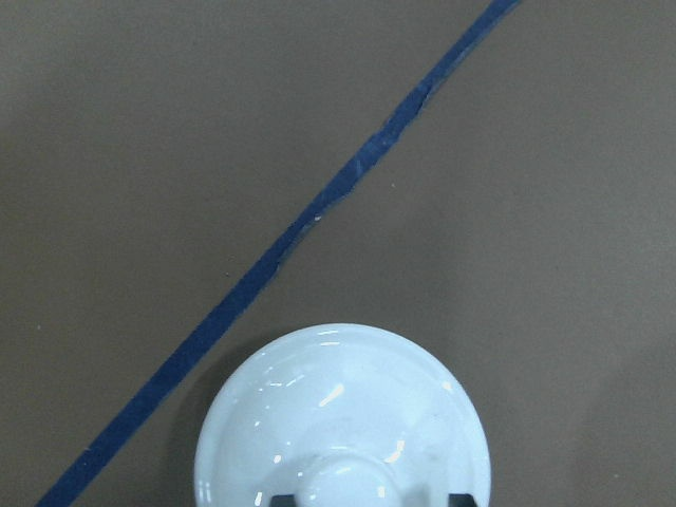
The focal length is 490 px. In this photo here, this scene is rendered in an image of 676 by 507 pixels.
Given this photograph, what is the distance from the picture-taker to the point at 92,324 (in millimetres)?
194

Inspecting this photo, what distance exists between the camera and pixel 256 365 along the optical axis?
0.580 feet

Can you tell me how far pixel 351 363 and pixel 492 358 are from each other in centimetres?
6.2

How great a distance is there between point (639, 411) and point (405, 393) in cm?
10.2

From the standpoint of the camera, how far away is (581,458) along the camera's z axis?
195mm

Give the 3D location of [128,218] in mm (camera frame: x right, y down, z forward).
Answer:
(-85, -15, 200)

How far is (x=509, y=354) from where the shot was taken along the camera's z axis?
0.198 metres

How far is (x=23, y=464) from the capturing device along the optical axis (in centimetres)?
18.8

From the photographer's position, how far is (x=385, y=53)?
0.691 feet

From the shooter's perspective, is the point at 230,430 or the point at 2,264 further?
the point at 2,264

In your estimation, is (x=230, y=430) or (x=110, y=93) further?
(x=110, y=93)

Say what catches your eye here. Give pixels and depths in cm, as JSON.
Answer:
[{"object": "lid", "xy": [343, 406], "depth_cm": 17.1}]

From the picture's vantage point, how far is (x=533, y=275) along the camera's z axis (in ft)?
0.662

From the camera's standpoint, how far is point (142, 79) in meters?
0.206

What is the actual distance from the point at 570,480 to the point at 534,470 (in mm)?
15

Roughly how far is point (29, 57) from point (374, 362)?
0.626 feet

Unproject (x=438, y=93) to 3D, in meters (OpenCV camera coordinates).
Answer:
(0.043, -0.069, 0.209)
